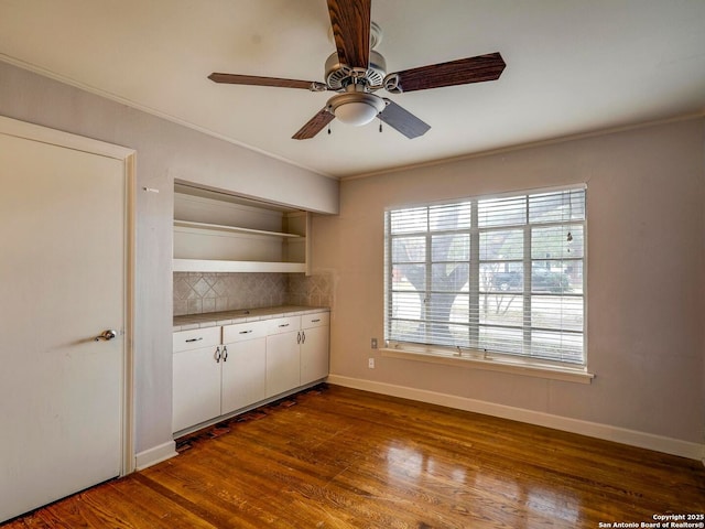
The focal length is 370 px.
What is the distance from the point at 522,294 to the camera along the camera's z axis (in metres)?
3.40

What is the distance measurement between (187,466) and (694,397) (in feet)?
12.1

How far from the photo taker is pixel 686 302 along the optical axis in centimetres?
274

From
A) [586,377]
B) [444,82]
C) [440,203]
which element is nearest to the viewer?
[444,82]

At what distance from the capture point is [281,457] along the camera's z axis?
8.84 feet

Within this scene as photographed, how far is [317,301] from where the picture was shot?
4.67 m

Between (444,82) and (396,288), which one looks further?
(396,288)

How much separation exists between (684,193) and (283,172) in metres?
3.38

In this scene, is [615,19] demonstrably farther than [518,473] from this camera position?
No

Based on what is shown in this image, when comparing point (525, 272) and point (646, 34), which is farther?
point (525, 272)

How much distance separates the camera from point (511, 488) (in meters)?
2.32

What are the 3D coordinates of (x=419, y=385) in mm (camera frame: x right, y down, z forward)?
(713, 1290, 3932)

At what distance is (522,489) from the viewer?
231cm

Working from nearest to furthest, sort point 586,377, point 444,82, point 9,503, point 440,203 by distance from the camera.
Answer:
1. point 444,82
2. point 9,503
3. point 586,377
4. point 440,203

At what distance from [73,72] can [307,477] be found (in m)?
2.89

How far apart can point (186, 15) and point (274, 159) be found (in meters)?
1.97

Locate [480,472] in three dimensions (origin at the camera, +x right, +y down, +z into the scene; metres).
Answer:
(0.88, 1.42, 2.51)

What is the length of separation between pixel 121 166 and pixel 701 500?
4.18 metres

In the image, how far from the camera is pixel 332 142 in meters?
3.28

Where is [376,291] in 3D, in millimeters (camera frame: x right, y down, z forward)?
(272, 310, 4219)

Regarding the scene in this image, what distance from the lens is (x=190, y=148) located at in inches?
115

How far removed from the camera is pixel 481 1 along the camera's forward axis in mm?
1572

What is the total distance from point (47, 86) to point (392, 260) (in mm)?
3187
